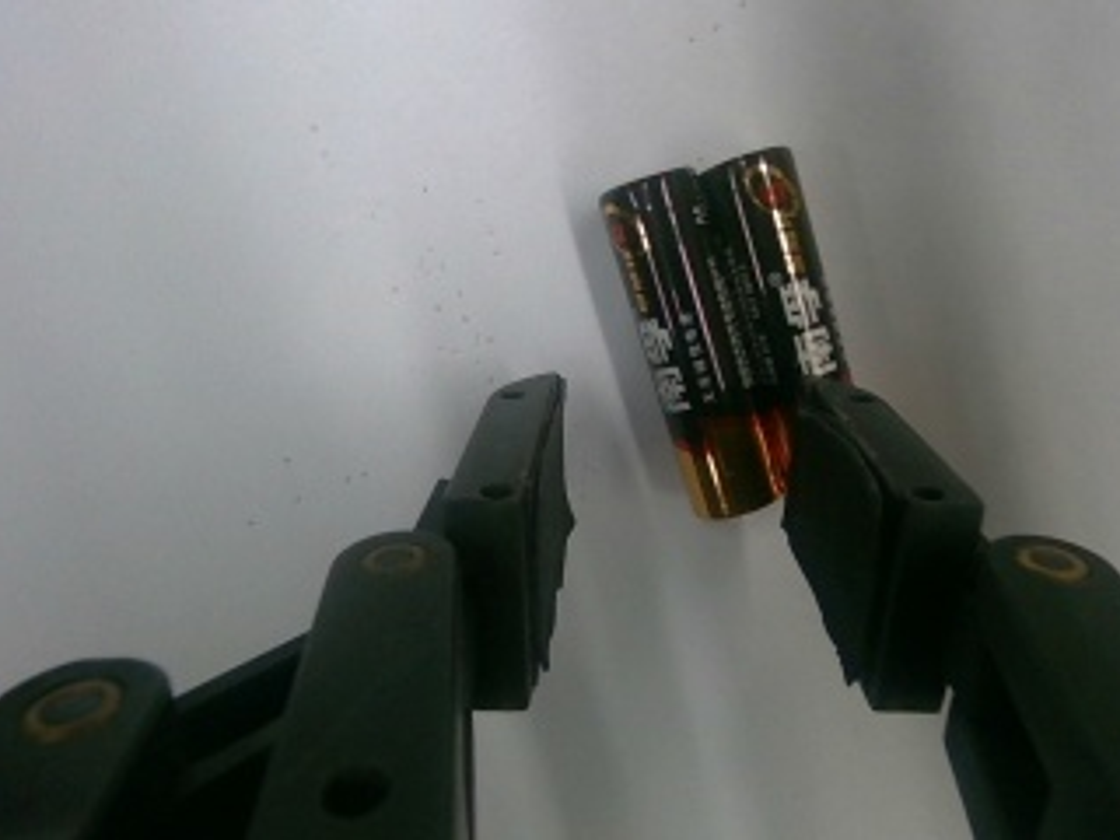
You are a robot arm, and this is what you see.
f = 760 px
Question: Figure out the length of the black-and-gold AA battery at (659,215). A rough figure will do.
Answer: 2 inches

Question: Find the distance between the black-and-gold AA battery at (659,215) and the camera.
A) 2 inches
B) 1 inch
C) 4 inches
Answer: C) 4 inches

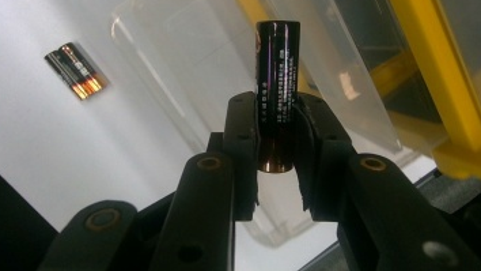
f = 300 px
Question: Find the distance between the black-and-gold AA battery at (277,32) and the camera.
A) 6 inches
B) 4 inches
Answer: B) 4 inches

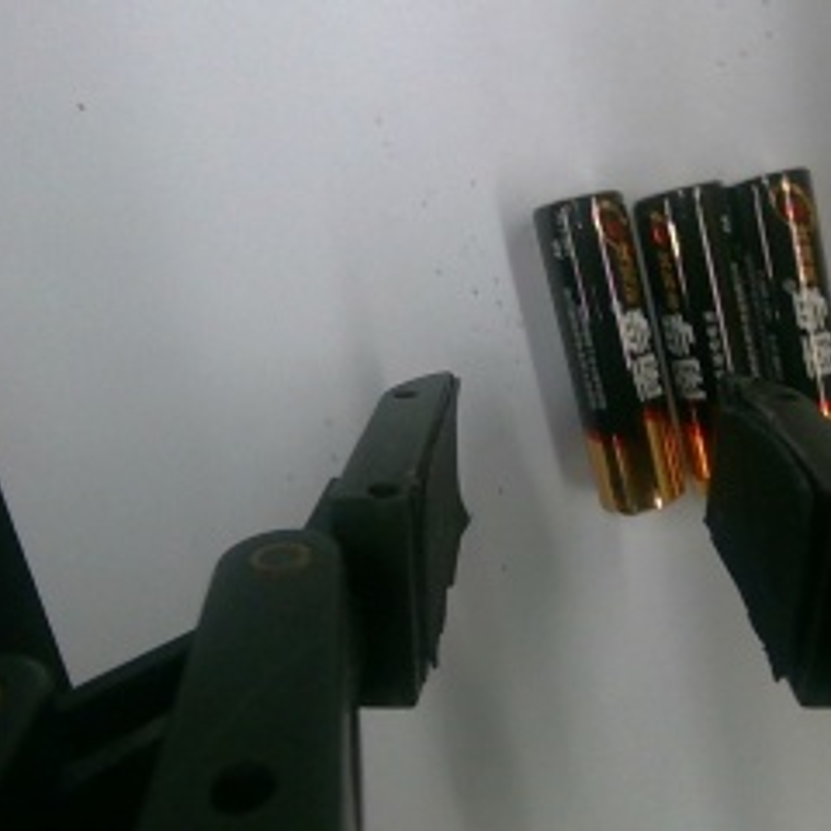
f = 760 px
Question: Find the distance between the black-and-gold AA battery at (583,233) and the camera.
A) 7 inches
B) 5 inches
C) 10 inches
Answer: B) 5 inches

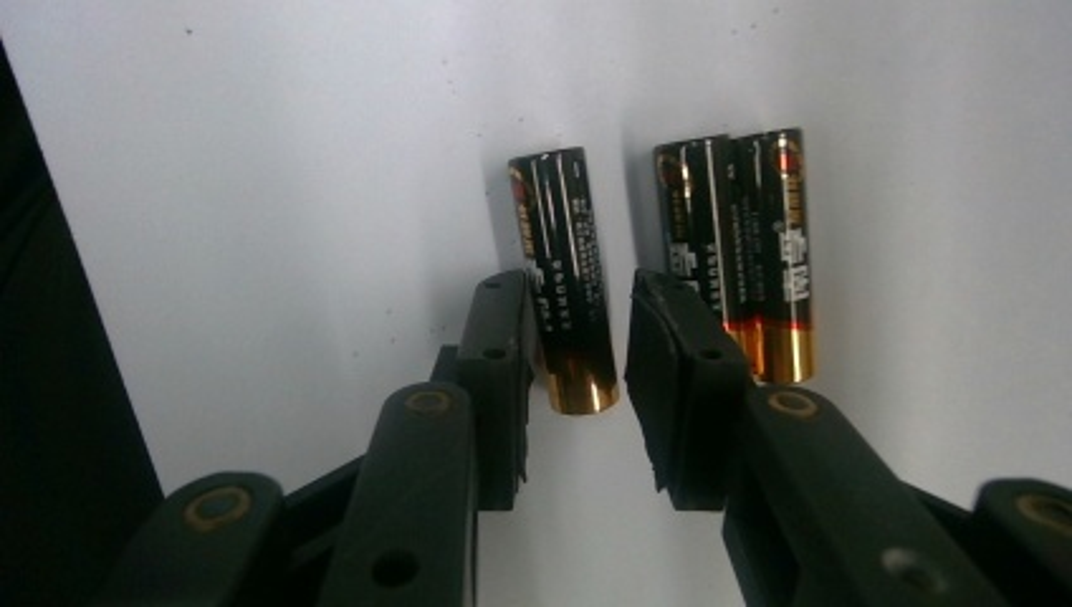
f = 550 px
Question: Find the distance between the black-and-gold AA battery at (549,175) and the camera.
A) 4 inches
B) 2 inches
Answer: A) 4 inches

